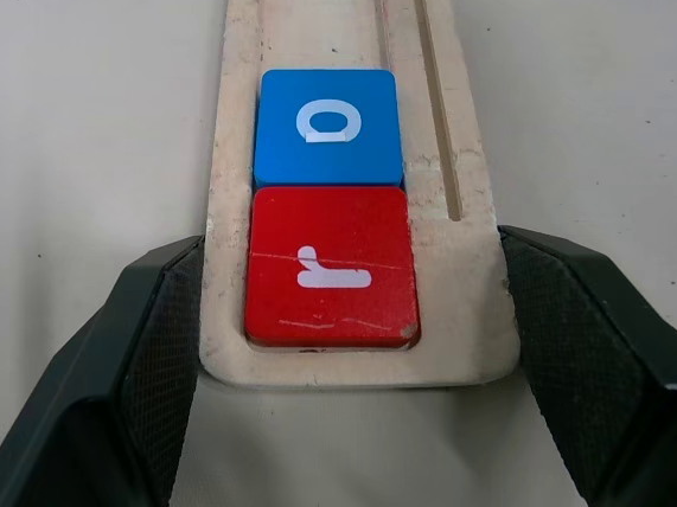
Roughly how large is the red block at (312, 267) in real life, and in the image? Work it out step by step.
Real span ≈ 3.2 cm
Edges: (249, 267), (413, 267)
Span in pixels = 413 − 249 = 164 px
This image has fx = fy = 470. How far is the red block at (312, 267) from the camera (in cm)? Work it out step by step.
Distance from the camera = focal length × real span ÷ span in pixels = 470 × 3.2 ÷ 164 = 9.2 cm
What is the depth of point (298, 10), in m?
0.13
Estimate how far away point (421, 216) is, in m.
0.10
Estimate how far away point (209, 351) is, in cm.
8.8
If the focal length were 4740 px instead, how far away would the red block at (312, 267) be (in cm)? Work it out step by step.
Distance from the camera = focal length × real span ÷ span in pixels = 4740 × 3.2 ÷ 164 = 92.5 cm
